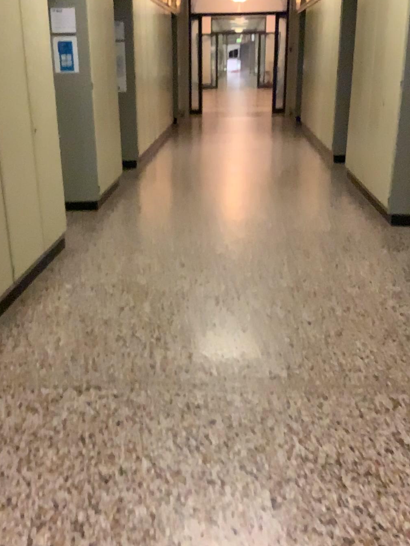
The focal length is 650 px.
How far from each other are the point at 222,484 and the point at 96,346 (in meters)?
1.32

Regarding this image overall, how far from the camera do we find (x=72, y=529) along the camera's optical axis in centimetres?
202

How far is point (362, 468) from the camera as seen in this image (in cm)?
234

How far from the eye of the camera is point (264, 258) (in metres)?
4.79

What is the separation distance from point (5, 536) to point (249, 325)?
6.38 feet

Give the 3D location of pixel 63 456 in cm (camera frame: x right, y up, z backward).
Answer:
(-53, -69, -240)

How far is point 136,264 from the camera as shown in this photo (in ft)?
15.4

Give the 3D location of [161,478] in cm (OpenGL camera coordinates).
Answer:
(-16, -73, -228)

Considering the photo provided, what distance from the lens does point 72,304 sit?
12.9 feet

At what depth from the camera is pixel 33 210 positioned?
164 inches

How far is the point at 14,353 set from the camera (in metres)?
3.27

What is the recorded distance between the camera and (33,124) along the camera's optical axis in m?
4.17

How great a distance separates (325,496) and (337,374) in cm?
94

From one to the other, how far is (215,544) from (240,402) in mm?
908

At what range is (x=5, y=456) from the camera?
94.5 inches

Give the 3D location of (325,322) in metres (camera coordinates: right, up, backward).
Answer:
(0.67, -0.28, -3.66)

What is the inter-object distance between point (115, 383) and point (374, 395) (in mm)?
1159
